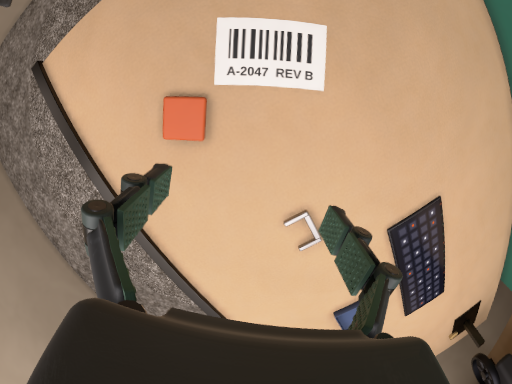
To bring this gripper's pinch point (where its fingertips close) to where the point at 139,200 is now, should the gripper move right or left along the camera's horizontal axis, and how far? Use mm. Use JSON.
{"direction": "left", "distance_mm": 56}

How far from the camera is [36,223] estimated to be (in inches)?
53.84

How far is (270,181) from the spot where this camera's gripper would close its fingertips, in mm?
306

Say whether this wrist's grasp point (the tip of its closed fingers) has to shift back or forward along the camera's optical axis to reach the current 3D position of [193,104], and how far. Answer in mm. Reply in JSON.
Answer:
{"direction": "forward", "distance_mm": 228}

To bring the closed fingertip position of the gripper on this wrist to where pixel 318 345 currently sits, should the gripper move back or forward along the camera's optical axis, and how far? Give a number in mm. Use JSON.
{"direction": "back", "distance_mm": 127}

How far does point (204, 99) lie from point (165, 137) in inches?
4.00

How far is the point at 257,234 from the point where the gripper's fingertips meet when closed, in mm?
358

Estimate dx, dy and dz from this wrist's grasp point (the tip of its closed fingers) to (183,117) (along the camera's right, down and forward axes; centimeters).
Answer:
(-12.6, -14.3, 23.6)

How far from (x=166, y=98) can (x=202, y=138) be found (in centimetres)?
10.1

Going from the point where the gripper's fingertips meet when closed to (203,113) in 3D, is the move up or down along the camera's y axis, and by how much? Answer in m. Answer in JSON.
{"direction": "up", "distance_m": 0.149}

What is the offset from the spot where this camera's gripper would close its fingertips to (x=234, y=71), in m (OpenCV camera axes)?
(-0.034, -0.223, 0.219)

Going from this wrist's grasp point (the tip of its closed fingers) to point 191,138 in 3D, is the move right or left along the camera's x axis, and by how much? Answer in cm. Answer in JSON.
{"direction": "left", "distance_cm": 11.3}

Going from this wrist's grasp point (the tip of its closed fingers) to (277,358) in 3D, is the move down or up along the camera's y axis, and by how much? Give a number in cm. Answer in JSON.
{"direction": "down", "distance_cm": 2.2}

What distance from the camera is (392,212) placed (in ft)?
1.67

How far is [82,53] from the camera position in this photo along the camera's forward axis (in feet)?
1.15

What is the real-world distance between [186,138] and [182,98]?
7.4 centimetres

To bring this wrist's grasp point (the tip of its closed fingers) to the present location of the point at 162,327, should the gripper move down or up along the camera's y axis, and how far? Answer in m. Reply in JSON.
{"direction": "down", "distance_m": 0.016}

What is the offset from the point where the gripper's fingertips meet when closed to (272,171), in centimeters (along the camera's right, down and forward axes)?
(3.7, -4.9, 29.5)

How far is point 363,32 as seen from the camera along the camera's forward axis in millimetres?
360

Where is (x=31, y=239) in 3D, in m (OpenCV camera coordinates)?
(-1.740, 0.368, 1.264)
